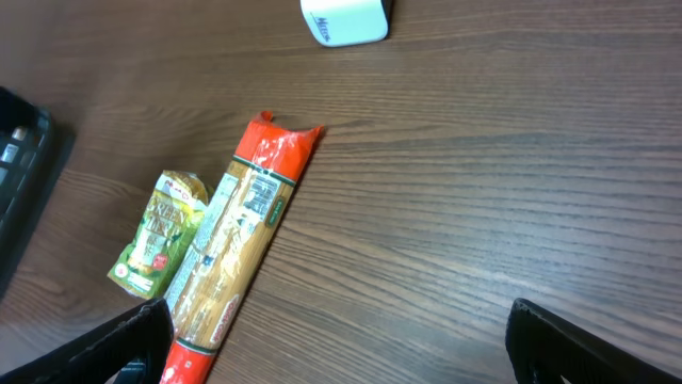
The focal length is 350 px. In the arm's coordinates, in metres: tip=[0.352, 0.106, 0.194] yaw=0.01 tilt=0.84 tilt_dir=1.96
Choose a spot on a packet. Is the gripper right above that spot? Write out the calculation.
Packet: at (150, 259)
Where the gripper would land: (438, 314)
Offset right in the image ~ -0.280 m
Offset up in the image ~ 0.051 m
Image right, in the arm's axes = (cos(yaw), sin(yaw)) = (cos(0.01), sin(0.01)) = (1.000, 0.010)
Image up, in the arm's axes = (-sin(yaw), cos(yaw)) = (-0.010, 1.000)
Move = offset right * image right + offset up * image up = -0.280 * (1.000, 0.010) + 0.051 * (-0.010, 1.000) = (-0.281, 0.048) m
Goal = tip + move = (0.352, 0.106) + (-0.281, 0.048) = (0.071, 0.154) m
Length of the move = sqrt((-0.281)**2 + 0.048**2) = 0.285 m
Lined up (within 0.02 m)? 0.285 >= 0.02, so no
